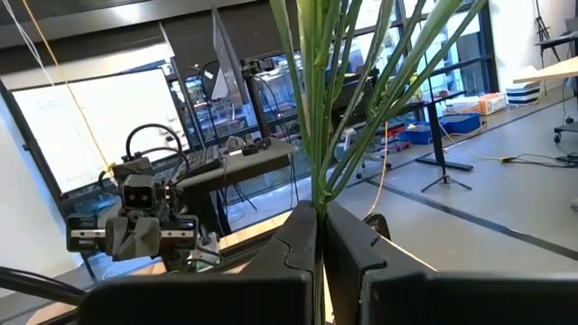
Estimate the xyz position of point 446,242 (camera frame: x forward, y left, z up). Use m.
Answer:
(1.898, -0.990, -0.518)

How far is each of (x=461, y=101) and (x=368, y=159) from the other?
1870 mm

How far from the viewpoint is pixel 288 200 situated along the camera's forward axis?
3181 millimetres

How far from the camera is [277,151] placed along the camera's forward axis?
108.1cm

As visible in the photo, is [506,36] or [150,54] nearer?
[150,54]

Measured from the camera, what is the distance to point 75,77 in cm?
289.6

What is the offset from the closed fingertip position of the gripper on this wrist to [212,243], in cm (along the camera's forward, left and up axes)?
(62.4, 21.5, -18.3)

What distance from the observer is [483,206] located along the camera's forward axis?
2.173 metres

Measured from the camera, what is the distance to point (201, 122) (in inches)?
123.07

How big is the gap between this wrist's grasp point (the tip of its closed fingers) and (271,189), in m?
3.494

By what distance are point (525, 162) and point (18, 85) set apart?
187.46 inches

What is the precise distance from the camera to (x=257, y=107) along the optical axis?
4.713 ft

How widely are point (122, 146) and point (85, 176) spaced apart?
0.384 m

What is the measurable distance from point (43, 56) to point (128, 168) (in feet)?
10.814

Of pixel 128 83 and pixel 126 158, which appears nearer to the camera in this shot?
pixel 126 158

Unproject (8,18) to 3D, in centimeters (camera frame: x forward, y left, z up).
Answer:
(266.2, 260.5, 131.4)

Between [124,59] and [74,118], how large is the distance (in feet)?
3.077

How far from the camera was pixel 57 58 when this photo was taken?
2829 mm

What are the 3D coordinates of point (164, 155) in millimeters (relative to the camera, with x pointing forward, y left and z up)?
(2794, 1237, 68)

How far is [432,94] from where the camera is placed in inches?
108.37

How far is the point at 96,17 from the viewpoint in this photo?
9.497 feet

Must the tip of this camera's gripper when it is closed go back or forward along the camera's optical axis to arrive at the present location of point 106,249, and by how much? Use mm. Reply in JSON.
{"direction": "forward", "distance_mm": 312}

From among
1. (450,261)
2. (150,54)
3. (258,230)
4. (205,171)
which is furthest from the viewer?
(150,54)

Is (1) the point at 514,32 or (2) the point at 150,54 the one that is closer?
(2) the point at 150,54

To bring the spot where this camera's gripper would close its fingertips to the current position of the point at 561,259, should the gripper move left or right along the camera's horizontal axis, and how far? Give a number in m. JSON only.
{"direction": "right", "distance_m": 1.370}

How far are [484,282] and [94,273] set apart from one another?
335.0cm

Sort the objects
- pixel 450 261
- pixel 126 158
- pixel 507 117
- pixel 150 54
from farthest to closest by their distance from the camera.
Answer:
pixel 507 117
pixel 150 54
pixel 450 261
pixel 126 158
